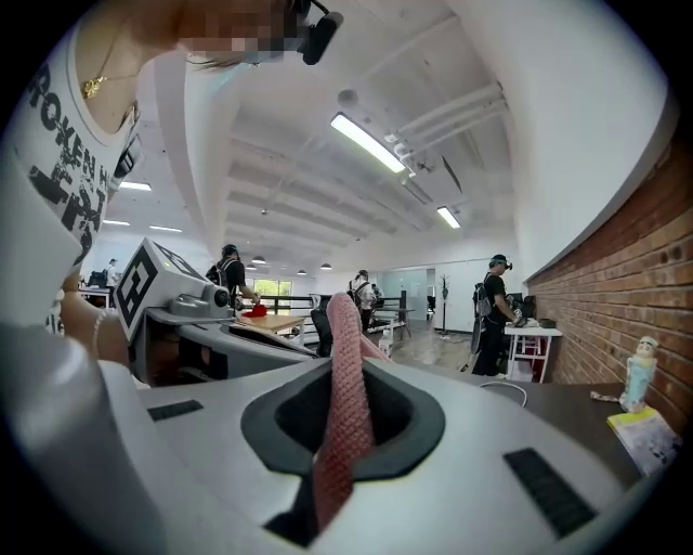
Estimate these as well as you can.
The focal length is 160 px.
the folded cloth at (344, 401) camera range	0.07 m
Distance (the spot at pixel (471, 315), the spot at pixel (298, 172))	5.85 m
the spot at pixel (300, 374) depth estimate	0.07 m
